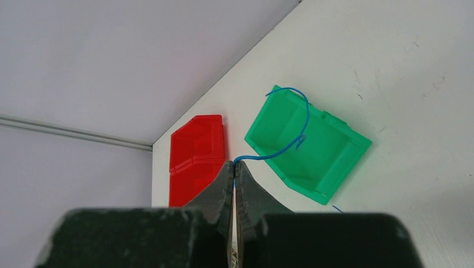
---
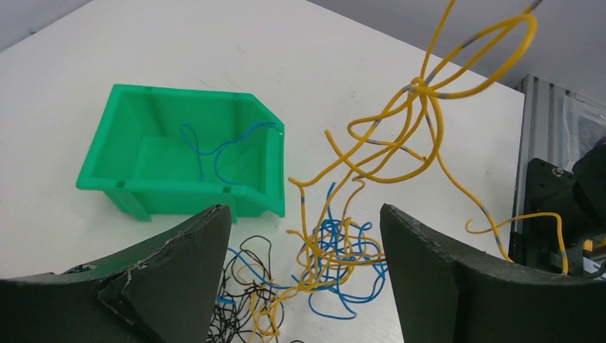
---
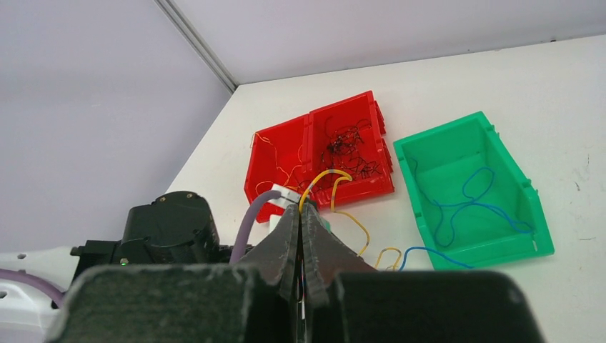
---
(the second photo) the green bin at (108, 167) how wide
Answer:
13 centimetres
